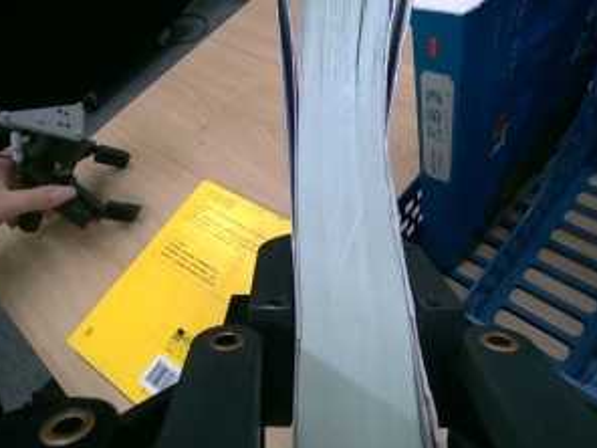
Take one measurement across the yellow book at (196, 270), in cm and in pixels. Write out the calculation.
True size ≈ 21.7 cm
Opposite edges: (107, 377), (253, 204)
Size in the image = √((253 - 107)² + (377 - 204)²) = 226 px
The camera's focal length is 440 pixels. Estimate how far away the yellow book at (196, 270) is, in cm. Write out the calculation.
Depth = focal length · true size / size in the image = 440 · 21.7 / 226 = 42.2 cm
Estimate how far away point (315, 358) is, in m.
0.074
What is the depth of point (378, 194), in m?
0.086
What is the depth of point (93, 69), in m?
1.572
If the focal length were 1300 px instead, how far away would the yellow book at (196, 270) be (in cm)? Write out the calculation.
Depth = focal length · true size / size in the image = 1300 · 21.7 / 226 = 124.8 cm
